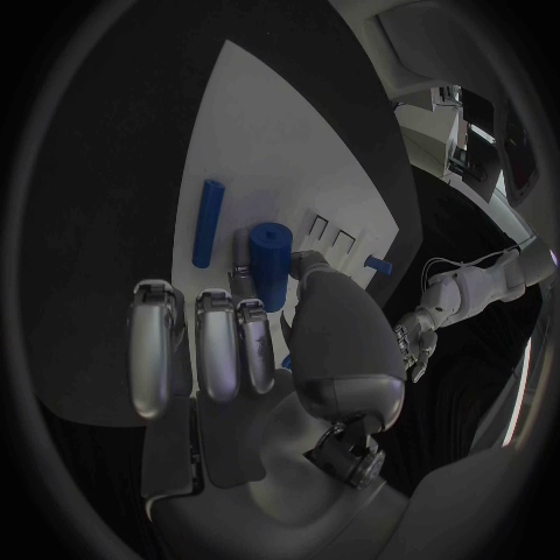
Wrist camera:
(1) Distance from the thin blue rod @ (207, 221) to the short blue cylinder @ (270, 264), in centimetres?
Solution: 5.0 centimetres.
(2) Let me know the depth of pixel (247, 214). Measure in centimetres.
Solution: 12.3 centimetres.
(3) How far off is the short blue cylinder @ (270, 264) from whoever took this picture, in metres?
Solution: 0.114 metres.
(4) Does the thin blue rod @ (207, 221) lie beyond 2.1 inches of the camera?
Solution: Yep.
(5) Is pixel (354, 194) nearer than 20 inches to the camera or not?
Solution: Yep.
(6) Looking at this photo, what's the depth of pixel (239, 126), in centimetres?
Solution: 8.6 centimetres.
